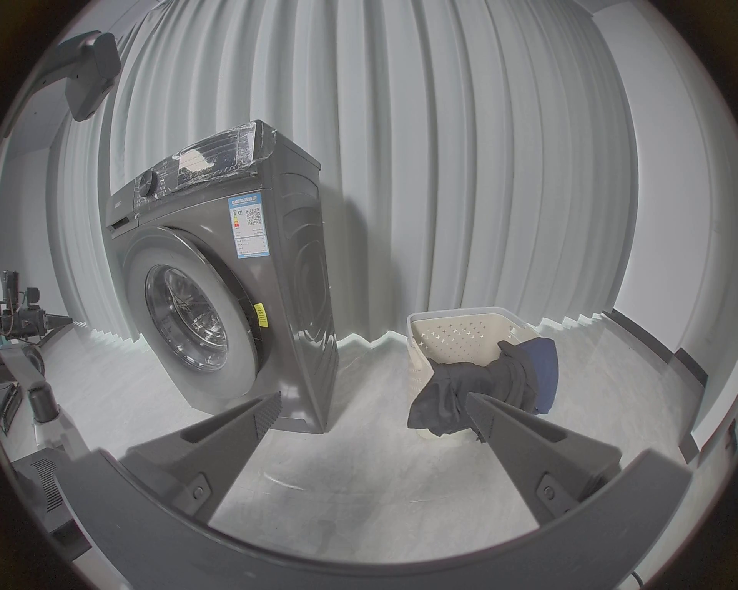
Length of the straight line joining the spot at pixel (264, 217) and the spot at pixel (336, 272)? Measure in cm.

Around 60.8 cm.

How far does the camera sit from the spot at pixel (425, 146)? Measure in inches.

26.1 in from the camera.

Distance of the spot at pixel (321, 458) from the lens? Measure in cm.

Its depth is about 51.4 cm.

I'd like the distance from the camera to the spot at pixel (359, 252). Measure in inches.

34.2 in, roughly.

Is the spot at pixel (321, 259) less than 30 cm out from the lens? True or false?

false

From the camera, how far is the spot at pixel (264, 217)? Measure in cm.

Around 30.3 cm.

